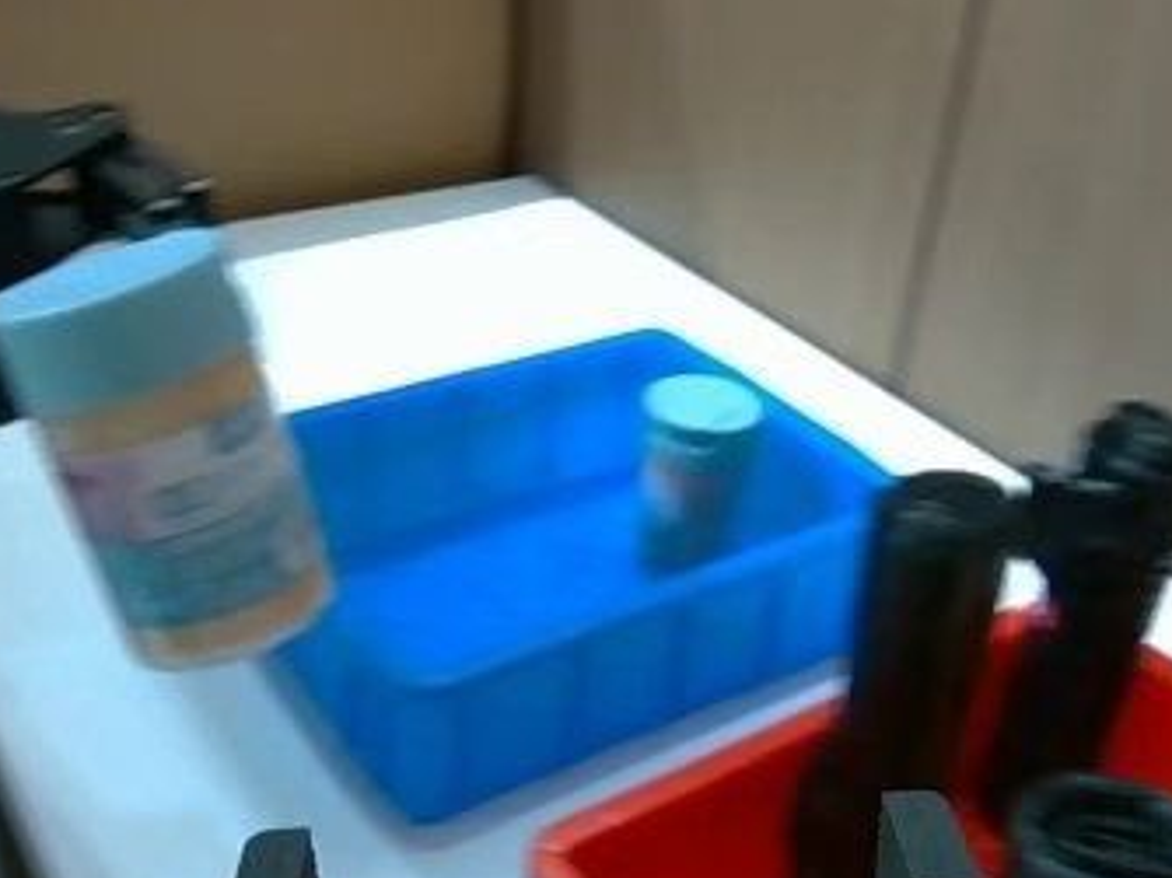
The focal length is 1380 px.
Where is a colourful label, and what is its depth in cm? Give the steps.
Pixel: (197, 522)
Edges: (97, 550), (302, 489)
Size in pixels = sqrt((302 - 97)^2 + (550 - 489)^2) = 214 px
Physical size ≈ 4.2 cm
Distance = focal length * physical size / size in pixels = 1380 * 4.2 / 214 = 27.1 cm
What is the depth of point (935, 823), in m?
0.15
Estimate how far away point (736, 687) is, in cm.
54.1
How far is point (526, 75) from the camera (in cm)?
100.4
